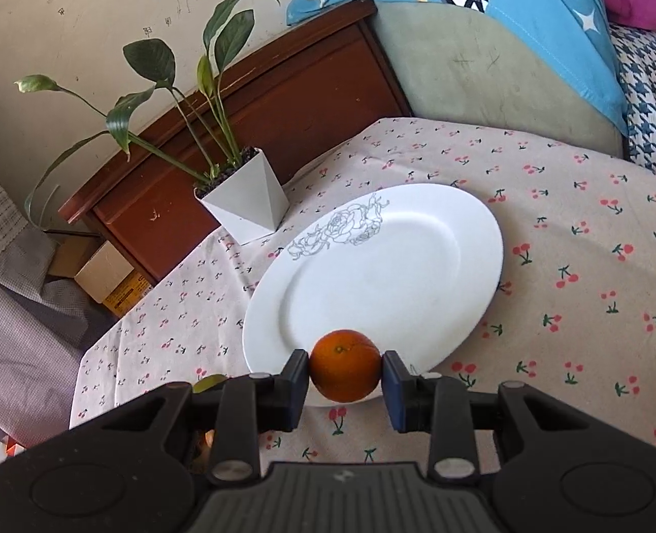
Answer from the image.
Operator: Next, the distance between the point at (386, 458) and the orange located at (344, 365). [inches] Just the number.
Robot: 3.4
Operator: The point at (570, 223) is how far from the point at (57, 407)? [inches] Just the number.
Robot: 29.9
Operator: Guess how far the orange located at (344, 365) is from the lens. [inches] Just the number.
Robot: 5.0
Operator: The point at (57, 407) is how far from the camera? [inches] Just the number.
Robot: 20.1
